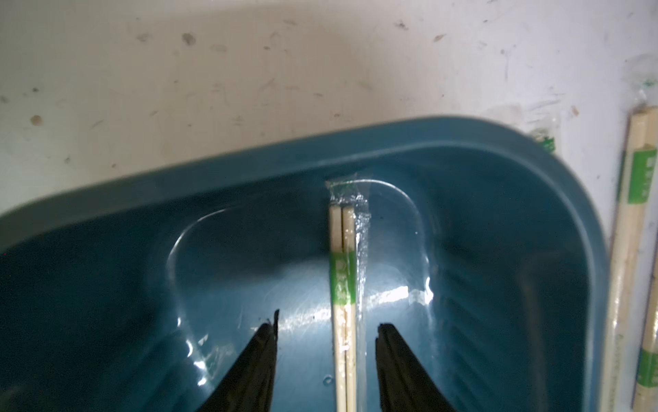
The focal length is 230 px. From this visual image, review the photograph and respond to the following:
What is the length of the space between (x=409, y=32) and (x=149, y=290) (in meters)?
0.159

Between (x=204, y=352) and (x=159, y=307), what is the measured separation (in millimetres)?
33

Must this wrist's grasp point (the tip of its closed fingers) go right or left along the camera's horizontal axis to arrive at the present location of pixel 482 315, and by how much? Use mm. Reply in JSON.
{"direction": "right", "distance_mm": 70}

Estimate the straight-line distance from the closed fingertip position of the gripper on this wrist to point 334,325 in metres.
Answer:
0.031

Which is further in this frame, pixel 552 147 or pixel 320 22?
pixel 552 147

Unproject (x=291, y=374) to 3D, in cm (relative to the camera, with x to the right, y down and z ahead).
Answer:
(-2.1, 8.9, 13.0)

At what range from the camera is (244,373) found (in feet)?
0.220

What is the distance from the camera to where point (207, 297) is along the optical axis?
0.114 meters

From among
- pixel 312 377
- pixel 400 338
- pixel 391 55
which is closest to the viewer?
pixel 400 338

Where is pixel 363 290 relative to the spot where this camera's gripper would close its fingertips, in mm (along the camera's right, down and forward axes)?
(18, -7, 28)

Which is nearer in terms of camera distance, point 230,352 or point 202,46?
point 202,46

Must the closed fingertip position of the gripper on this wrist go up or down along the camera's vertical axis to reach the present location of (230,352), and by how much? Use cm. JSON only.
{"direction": "down", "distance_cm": 2.3}

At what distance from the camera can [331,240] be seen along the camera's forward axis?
0.115 m

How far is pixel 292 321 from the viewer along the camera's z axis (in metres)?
0.123

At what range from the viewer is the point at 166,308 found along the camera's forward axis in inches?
4.31

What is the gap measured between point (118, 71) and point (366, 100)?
4.16 inches

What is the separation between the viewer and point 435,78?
10.8 centimetres

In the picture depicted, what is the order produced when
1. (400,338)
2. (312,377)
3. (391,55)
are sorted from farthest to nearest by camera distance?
1. (312,377)
2. (391,55)
3. (400,338)

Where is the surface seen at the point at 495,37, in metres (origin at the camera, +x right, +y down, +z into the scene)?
(0.077, -0.072, 0.106)

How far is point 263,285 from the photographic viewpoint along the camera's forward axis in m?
0.117

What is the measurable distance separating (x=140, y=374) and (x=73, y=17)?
136 mm

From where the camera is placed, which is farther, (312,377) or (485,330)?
(312,377)

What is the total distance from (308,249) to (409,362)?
6.2cm

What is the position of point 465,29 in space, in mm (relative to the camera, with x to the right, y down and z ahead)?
(62, -74, 104)

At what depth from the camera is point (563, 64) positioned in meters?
0.113

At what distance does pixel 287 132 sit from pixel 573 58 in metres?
0.144

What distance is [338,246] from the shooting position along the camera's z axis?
0.115m
